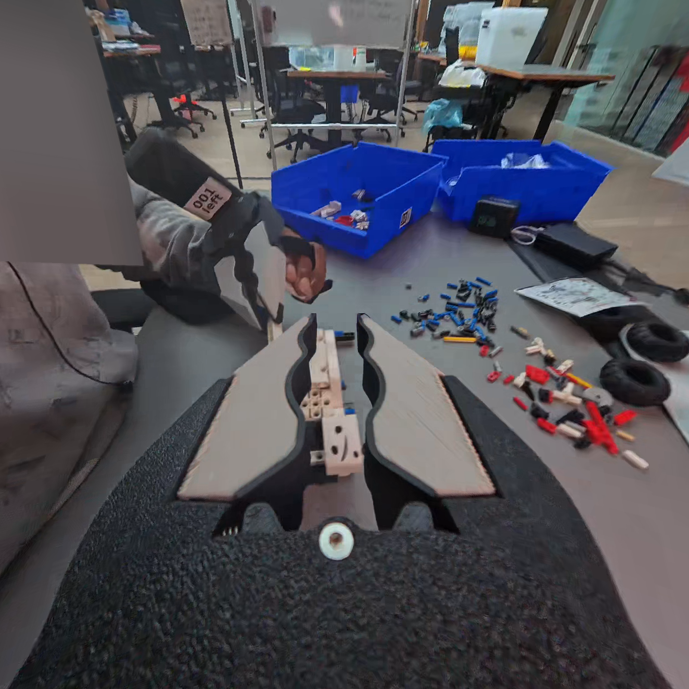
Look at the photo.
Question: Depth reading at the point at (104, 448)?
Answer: The camera is 0.271 m from the point at (104, 448).

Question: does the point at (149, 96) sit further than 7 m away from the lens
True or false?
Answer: False.

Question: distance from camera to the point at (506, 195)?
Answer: Approximately 0.591 m.

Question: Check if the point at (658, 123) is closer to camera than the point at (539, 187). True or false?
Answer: False.

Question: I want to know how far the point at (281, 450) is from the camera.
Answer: I'd estimate 0.071 m.

